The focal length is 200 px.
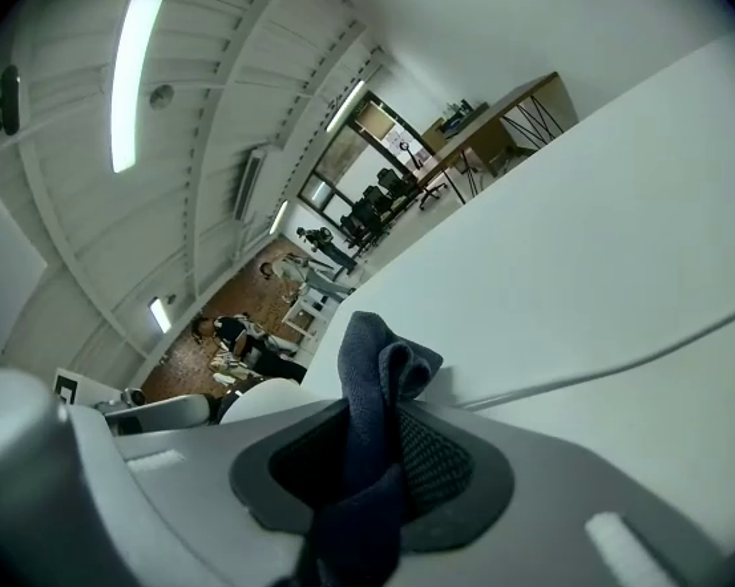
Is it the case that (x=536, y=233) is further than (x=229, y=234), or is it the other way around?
(x=229, y=234)

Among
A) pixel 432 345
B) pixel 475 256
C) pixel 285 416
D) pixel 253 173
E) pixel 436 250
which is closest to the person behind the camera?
pixel 285 416

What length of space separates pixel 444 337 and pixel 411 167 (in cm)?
548.7

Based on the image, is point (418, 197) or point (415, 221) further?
point (418, 197)

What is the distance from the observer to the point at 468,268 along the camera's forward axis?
187 millimetres

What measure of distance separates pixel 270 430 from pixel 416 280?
0.775 ft

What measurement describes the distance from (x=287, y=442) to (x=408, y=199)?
5.259m

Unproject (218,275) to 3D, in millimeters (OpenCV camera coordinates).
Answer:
(-3646, -471, 4352)

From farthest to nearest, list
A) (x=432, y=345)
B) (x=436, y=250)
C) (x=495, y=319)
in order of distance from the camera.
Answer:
(x=436, y=250), (x=432, y=345), (x=495, y=319)

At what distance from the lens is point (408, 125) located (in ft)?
12.227

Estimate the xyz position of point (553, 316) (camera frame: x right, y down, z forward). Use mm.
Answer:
(105, 12, 88)

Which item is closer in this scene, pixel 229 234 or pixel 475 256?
pixel 475 256

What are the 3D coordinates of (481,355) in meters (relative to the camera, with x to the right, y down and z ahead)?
(0.074, 0.040, 0.115)

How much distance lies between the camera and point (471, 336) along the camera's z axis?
133 millimetres

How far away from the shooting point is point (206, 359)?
358.2 centimetres

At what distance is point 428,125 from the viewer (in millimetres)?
3539

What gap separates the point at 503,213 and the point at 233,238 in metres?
5.353

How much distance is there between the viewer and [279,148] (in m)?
3.165

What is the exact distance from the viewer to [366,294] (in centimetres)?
41.3

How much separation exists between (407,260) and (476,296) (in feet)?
0.647

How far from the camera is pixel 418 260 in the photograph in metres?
0.307

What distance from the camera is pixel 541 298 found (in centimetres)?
10.1

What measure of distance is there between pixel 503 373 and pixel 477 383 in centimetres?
1.7
